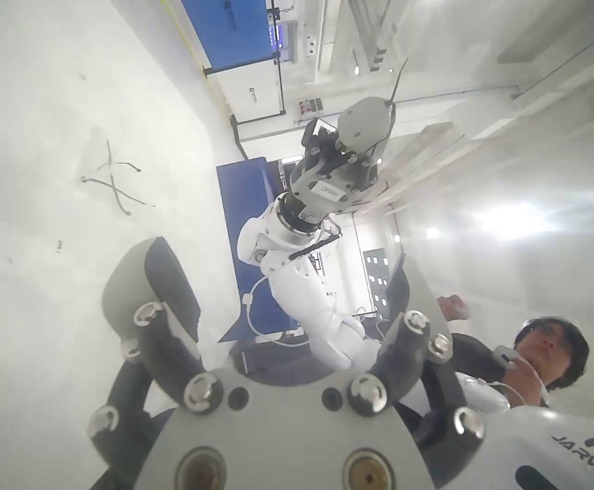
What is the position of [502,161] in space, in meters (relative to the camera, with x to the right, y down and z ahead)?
(4.771, -1.857, 4.636)

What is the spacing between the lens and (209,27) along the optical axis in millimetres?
2572

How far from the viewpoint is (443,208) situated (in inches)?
251.77

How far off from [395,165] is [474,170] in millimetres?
2747

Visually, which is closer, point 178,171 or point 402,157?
point 178,171

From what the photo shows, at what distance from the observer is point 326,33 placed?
16.641 feet

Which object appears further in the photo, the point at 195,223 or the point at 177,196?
the point at 195,223

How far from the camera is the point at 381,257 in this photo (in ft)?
28.91

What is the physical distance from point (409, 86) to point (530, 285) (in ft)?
15.94

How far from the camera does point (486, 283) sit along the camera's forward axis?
211.48 inches

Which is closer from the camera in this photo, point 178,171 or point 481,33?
point 178,171

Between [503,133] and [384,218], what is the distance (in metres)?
4.81

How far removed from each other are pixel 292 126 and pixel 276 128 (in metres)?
0.33

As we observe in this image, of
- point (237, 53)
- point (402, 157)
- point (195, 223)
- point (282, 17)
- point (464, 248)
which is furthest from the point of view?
point (402, 157)

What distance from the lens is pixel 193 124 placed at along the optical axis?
58.5cm

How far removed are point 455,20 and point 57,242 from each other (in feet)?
19.44

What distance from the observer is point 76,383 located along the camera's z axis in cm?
17.7

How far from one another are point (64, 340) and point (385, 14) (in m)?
5.90

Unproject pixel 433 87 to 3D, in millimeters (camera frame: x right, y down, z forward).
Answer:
(2901, -3158, 4222)

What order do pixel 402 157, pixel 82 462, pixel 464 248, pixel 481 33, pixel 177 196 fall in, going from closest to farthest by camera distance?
pixel 82 462, pixel 177 196, pixel 481 33, pixel 464 248, pixel 402 157

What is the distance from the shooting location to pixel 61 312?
18.0cm

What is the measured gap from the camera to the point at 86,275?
21.1 centimetres

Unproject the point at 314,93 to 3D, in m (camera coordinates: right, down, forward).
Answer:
(0.530, -3.058, 4.380)
